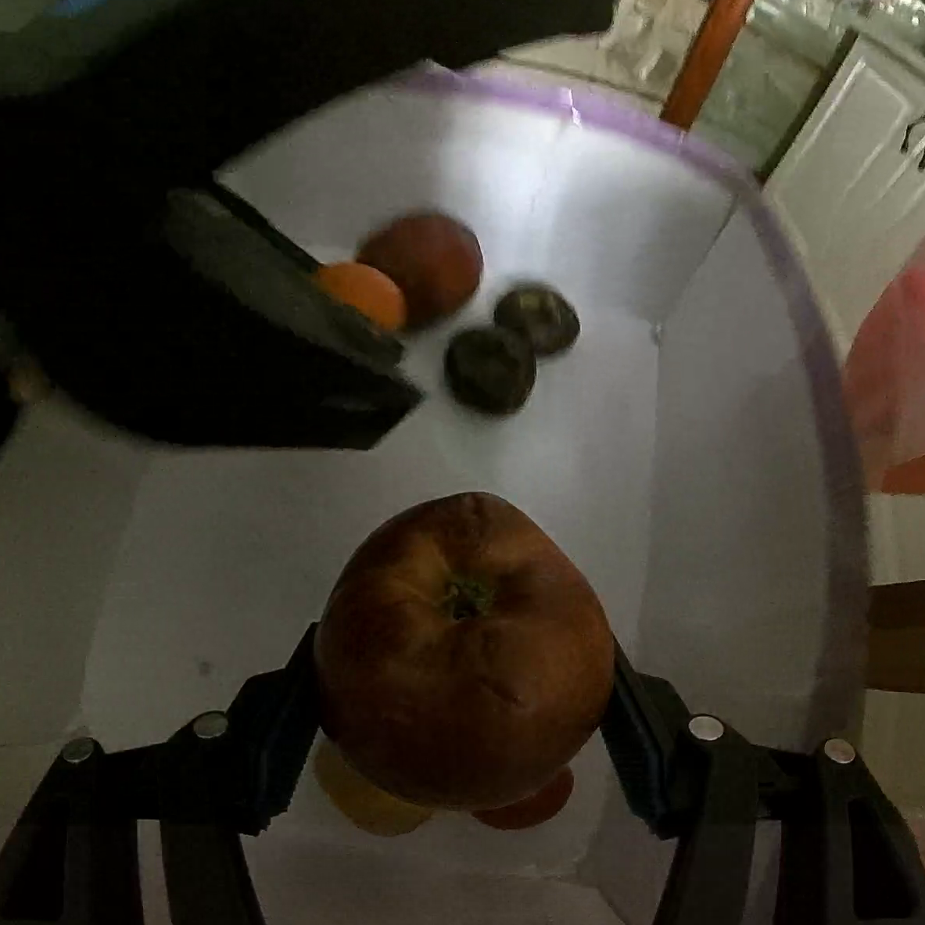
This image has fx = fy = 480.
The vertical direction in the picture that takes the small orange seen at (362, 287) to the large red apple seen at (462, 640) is down.
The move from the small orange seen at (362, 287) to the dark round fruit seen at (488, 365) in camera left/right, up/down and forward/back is 46 mm right, 14 mm down and 51 mm forward.
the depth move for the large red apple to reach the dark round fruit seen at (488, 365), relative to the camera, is farther
